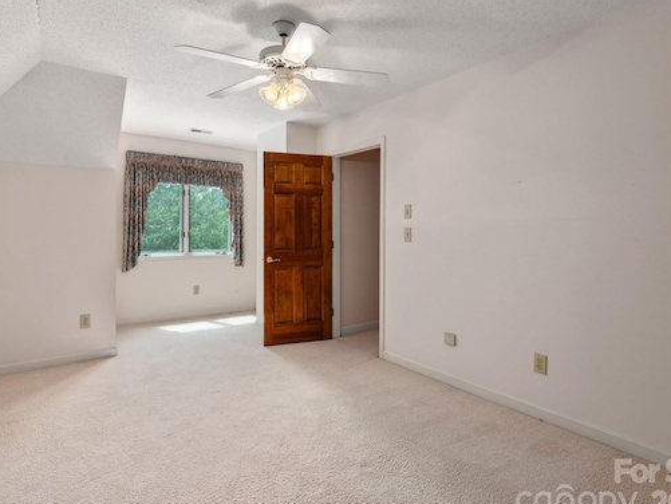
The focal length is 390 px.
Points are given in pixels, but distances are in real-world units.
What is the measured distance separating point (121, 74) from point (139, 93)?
0.42 metres

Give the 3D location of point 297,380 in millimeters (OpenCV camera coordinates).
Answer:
(-308, 1034, 3144)

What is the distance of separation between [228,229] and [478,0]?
4.68m

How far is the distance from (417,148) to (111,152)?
8.98 feet

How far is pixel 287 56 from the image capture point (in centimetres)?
204

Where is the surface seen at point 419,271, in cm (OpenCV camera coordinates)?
(72, 17, 339)

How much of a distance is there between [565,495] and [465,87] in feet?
8.66

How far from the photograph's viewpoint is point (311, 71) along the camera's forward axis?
7.58 ft

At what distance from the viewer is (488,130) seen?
2.85m

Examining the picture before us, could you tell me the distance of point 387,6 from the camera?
2.10m

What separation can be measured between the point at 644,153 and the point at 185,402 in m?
3.18

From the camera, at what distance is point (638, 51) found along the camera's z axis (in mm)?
2141

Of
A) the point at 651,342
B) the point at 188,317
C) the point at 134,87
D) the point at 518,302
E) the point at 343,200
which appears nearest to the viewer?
the point at 651,342

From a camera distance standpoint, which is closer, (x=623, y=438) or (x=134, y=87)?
(x=623, y=438)

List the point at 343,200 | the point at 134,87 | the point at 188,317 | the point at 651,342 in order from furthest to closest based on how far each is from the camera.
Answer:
the point at 188,317 → the point at 343,200 → the point at 134,87 → the point at 651,342

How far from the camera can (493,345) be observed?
9.31ft

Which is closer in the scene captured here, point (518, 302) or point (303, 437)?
point (303, 437)

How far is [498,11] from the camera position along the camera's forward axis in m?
2.18

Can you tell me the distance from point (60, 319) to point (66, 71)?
2.09 m

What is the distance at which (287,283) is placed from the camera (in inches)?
161

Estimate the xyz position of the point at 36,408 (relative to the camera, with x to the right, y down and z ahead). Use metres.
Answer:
(-2.01, 1.05, 2.56)

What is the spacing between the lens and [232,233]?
588cm

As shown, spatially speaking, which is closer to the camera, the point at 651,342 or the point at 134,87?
the point at 651,342
